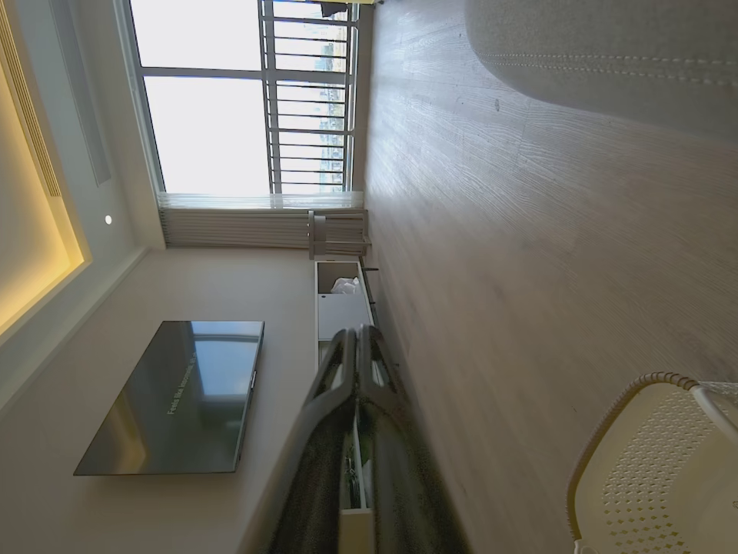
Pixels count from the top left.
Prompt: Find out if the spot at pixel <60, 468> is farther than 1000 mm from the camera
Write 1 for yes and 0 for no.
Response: 1

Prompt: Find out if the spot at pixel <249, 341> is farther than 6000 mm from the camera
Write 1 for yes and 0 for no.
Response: 0

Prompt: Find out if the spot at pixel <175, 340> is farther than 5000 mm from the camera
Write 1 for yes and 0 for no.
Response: 0

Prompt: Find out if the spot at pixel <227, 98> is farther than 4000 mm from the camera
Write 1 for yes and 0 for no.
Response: 0

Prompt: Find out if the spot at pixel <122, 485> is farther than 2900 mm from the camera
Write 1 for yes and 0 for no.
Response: 0

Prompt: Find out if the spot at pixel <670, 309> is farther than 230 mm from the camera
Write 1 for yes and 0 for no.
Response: 1

